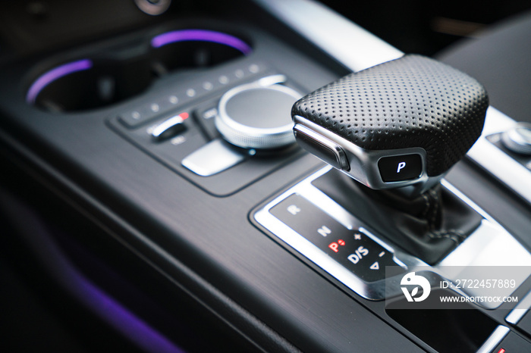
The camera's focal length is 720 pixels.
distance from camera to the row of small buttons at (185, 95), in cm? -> 44.8 centimetres
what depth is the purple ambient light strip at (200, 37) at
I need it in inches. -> 21.1 inches
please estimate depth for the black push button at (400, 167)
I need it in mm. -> 337 millimetres
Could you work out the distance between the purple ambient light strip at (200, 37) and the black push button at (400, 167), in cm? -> 24.8 centimetres
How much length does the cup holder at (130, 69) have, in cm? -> 15.9 centimetres
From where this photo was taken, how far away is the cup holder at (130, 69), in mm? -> 495 millimetres
